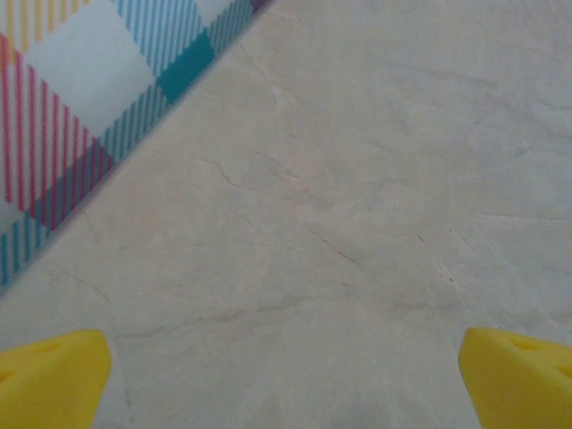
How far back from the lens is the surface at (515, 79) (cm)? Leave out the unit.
24.8
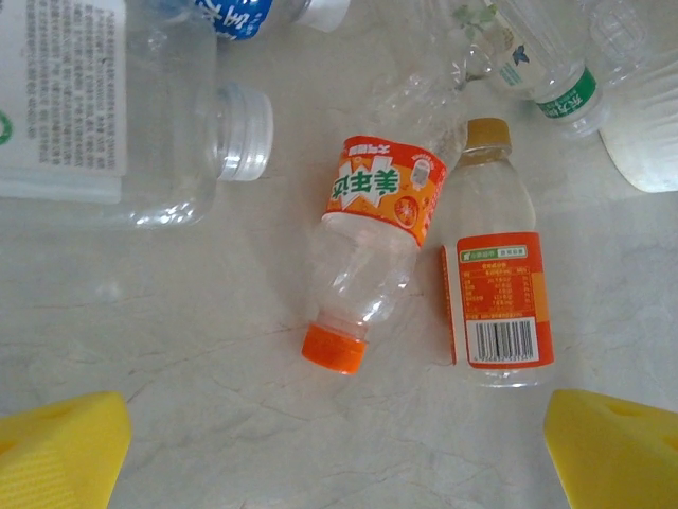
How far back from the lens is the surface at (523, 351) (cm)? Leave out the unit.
22.6
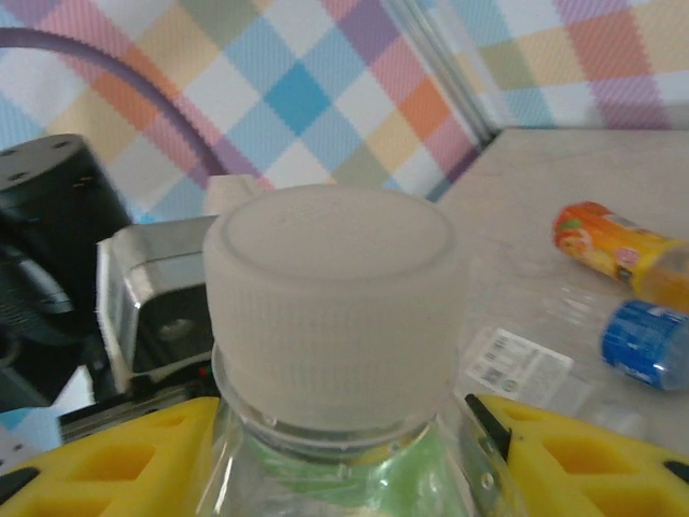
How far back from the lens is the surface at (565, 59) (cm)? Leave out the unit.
57.6
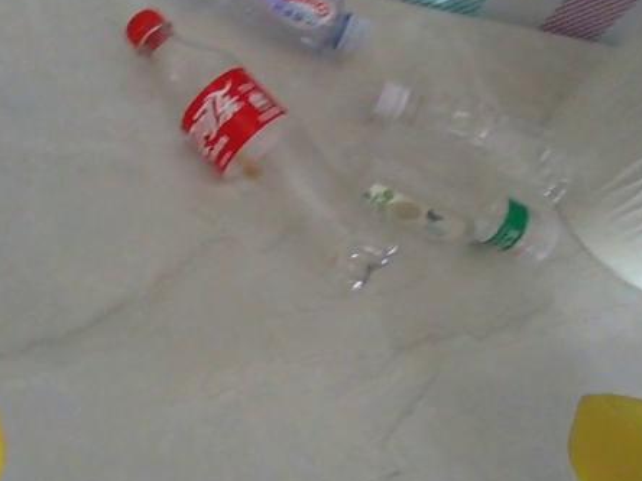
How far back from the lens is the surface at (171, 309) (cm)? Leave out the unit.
34.9
